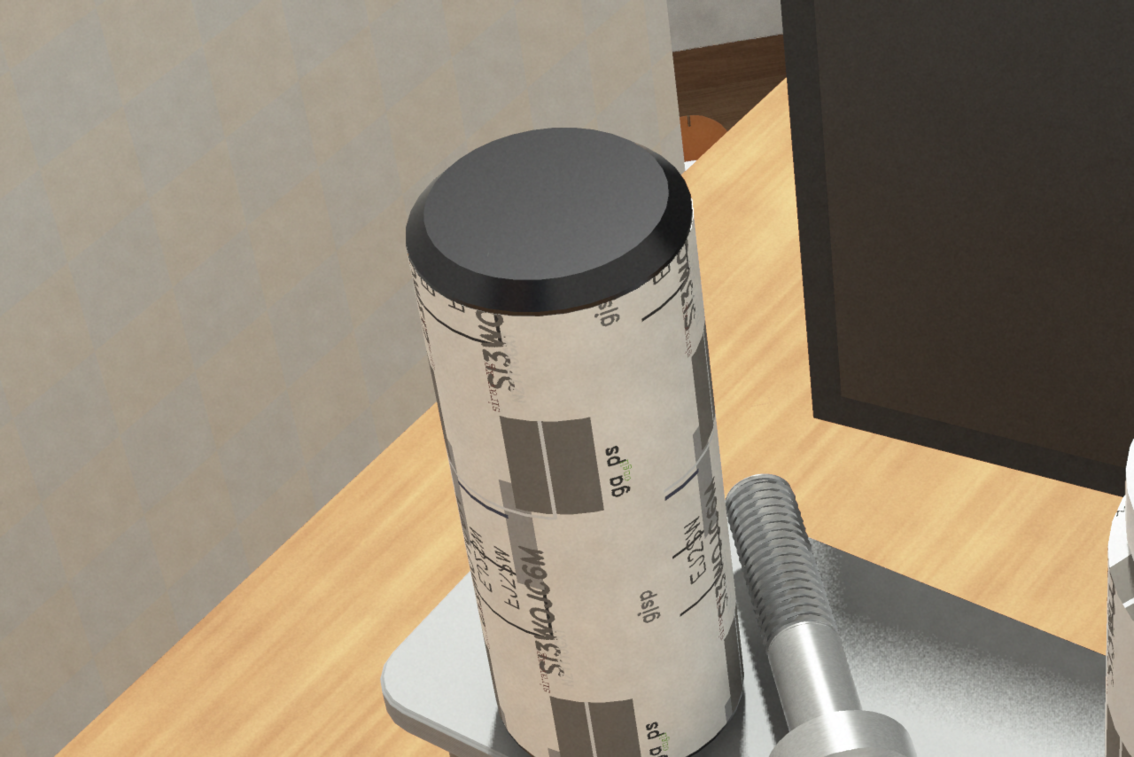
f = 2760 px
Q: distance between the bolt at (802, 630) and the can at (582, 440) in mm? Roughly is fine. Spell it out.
eighty-six millimetres
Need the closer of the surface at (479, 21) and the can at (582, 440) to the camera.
the can at (582, 440)
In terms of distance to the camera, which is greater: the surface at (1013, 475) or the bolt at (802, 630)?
the surface at (1013, 475)
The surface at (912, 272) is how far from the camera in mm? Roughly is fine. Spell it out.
six hundred eighty-seven millimetres
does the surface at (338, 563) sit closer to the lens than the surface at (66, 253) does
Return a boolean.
true
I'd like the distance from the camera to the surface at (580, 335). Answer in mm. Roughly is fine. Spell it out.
four hundred ninety-one millimetres
